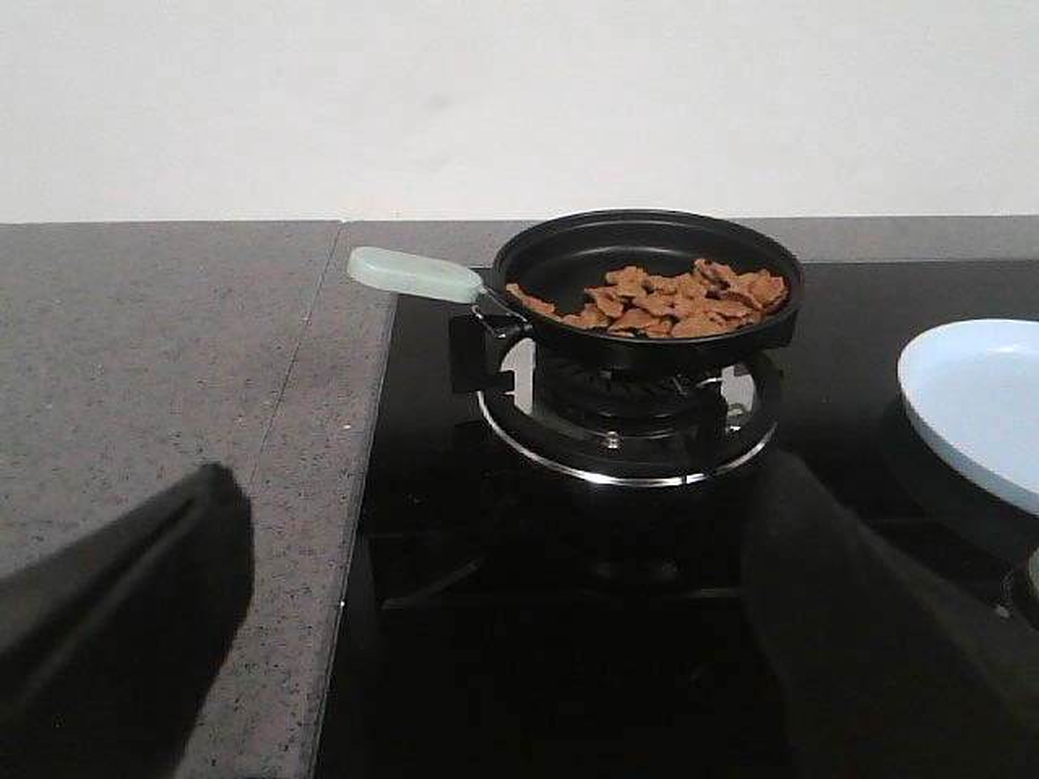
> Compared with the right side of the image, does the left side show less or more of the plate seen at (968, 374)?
less
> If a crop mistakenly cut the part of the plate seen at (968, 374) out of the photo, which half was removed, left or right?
right
